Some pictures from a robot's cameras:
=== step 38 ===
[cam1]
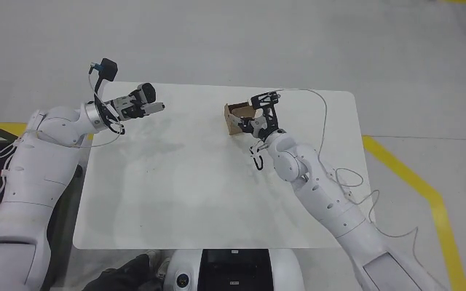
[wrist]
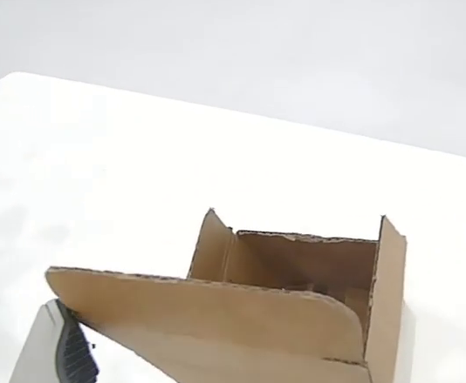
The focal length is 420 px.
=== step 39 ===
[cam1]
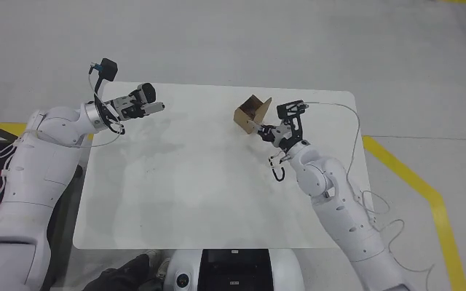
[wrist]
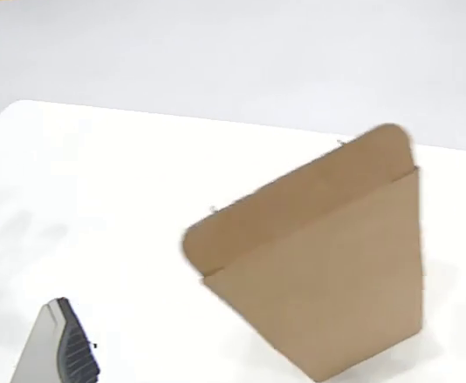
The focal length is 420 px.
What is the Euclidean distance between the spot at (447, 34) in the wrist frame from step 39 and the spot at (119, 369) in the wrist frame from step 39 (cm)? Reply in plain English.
I'd say 137.6 cm.
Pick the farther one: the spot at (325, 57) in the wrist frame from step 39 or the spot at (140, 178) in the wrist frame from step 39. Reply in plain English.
Farther: the spot at (325, 57) in the wrist frame from step 39
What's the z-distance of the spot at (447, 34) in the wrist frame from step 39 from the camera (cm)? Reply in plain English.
Around 128.8 cm.
